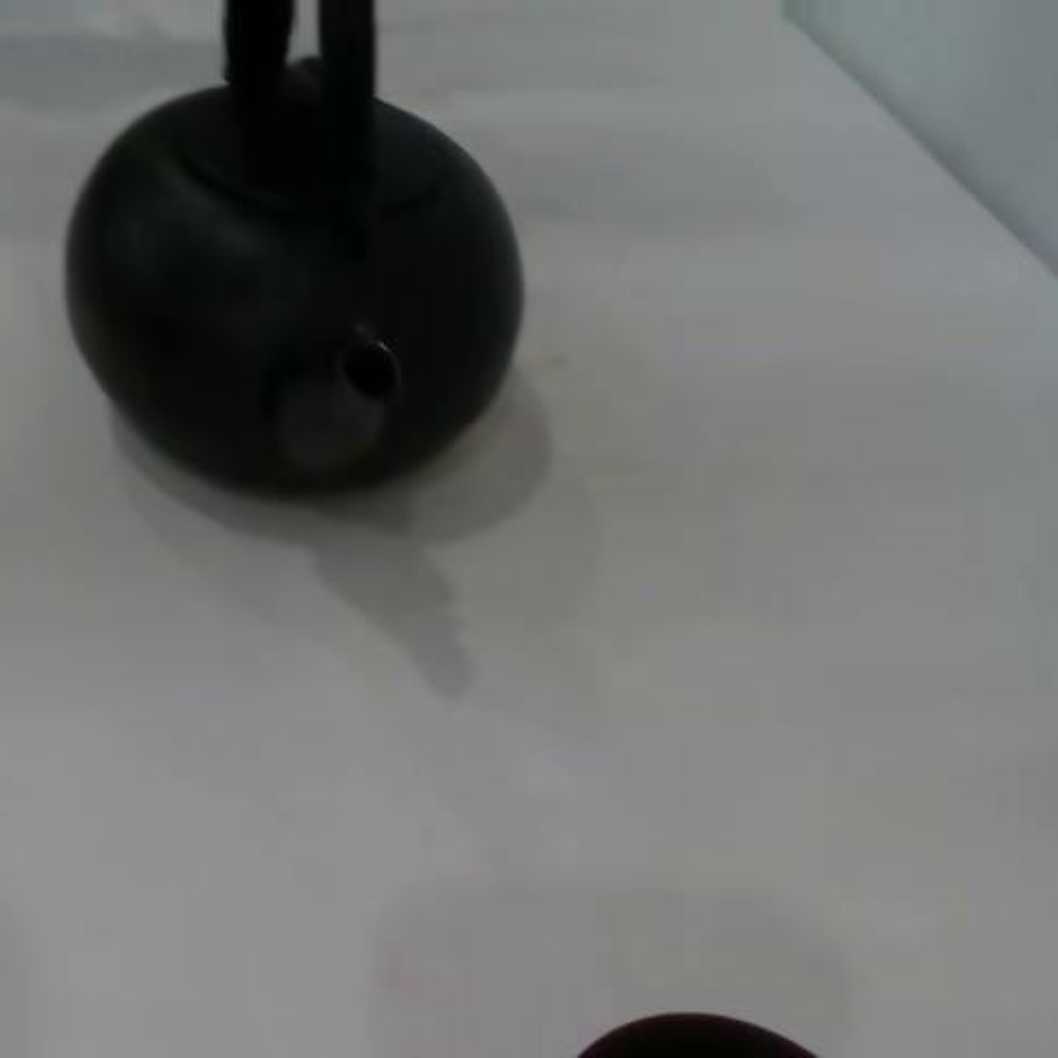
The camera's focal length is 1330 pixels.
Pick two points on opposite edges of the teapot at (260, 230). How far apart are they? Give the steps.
Real size ≈ 12.3 cm
Edge pixels: (174, 99), (414, 466)
Apparent size = √((414 - 174)² + (466 - 99)²) = 439 px
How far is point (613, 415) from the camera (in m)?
0.445
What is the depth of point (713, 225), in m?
0.551
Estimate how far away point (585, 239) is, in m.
0.530
